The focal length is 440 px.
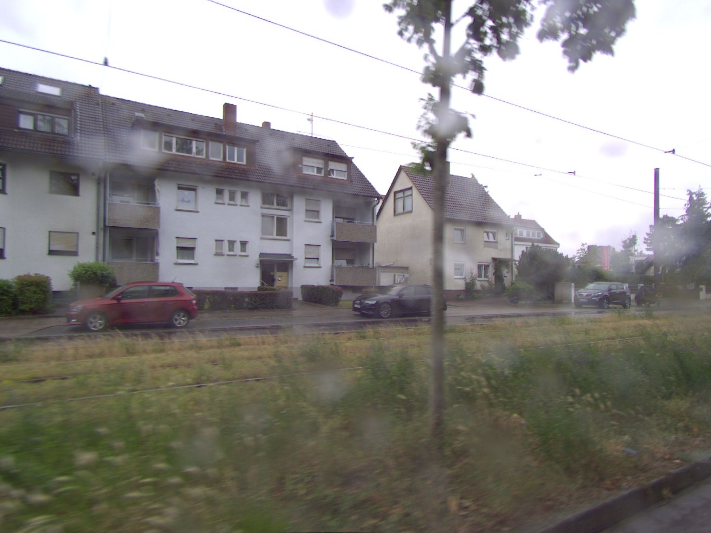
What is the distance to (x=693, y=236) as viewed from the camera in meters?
47.4

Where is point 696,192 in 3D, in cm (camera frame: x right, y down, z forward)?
(3810, -799, 5116)

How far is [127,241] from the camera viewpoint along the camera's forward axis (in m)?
22.8

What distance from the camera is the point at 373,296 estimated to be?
18.9 metres

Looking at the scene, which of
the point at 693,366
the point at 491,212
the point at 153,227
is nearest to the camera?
the point at 693,366

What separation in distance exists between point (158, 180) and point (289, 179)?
738cm

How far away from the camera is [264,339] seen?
1036cm

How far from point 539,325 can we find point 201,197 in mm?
17946

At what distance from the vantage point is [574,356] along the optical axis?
4950 mm

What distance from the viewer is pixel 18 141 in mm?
18411

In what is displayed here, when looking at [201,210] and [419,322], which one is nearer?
[419,322]

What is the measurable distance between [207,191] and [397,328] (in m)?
15.5

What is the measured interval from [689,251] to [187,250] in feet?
166

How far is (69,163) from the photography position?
20.2 m

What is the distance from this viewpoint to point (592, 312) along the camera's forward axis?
18385 millimetres

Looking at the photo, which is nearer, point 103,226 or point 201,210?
point 103,226

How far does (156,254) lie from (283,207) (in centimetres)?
791

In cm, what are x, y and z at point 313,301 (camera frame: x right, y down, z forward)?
(-227, 180, 2347)

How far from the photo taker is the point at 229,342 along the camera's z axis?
9310 mm

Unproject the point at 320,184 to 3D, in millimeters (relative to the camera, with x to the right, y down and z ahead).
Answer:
(-2209, -4896, 27190)

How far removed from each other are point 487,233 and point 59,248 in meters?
29.9

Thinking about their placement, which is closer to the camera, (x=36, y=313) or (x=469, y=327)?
(x=469, y=327)

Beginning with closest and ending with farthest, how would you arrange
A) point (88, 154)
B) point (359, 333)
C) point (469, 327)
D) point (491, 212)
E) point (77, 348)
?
point (77, 348)
point (359, 333)
point (469, 327)
point (88, 154)
point (491, 212)
